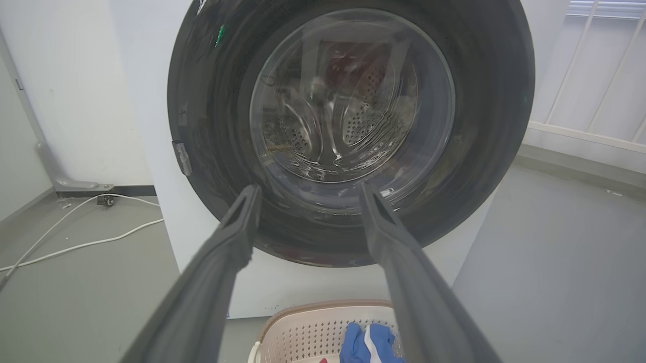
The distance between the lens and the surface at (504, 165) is 36.8cm.
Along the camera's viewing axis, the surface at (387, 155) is 44.8cm out.
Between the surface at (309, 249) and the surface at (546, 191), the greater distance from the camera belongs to the surface at (546, 191).
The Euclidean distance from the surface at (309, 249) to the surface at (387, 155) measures 21.6cm.
